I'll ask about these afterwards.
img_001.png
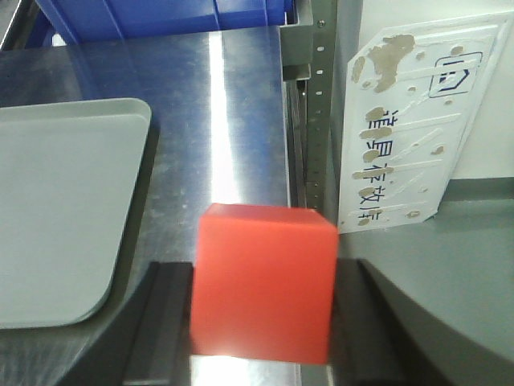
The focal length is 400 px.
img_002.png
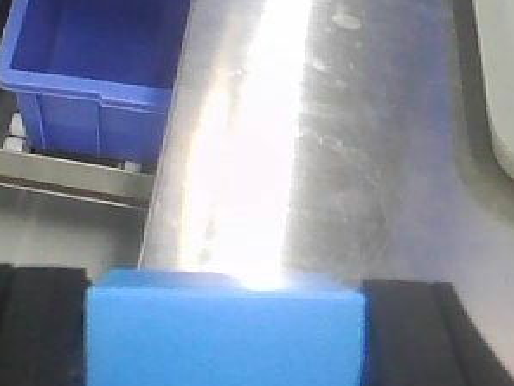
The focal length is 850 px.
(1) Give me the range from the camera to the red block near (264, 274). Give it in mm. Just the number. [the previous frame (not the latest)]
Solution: 94
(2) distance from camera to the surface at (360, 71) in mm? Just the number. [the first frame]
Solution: 785
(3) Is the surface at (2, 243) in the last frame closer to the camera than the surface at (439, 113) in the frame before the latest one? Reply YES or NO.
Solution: NO.
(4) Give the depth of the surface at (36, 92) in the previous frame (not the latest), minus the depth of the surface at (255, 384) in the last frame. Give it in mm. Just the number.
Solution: 366
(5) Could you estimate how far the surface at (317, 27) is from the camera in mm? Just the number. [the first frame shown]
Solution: 659
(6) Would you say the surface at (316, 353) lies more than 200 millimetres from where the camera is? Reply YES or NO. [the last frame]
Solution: NO.
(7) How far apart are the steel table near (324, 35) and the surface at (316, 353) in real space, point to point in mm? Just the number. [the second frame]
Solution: 296
